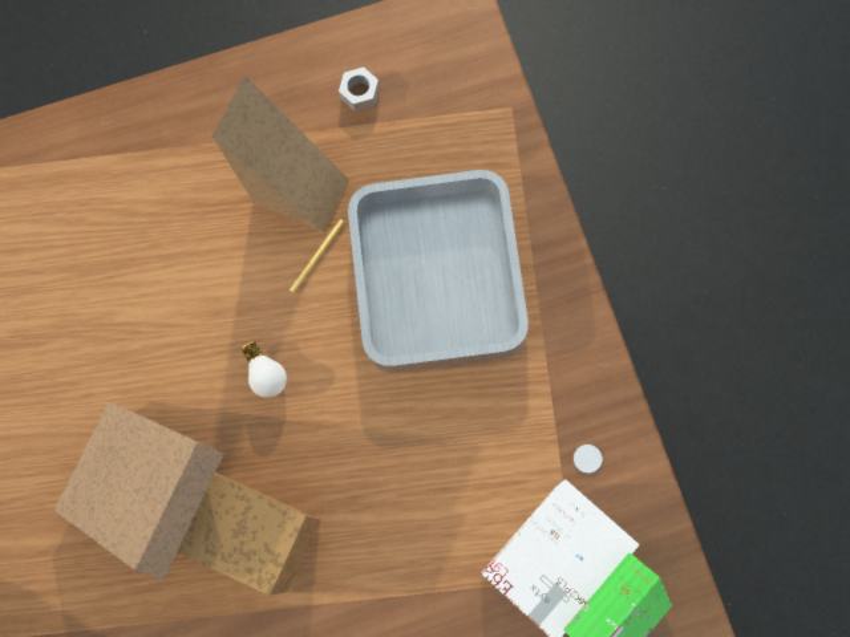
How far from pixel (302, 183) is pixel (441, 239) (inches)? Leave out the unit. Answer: 4.1
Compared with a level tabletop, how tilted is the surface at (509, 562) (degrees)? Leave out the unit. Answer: 0
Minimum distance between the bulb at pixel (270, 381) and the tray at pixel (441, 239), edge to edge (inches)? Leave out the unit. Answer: 2.2
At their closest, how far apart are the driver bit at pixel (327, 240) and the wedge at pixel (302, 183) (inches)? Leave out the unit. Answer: 0.2
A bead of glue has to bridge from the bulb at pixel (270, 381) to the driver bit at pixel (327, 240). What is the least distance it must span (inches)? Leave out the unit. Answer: 1.8
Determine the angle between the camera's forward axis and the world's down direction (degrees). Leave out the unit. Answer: 14
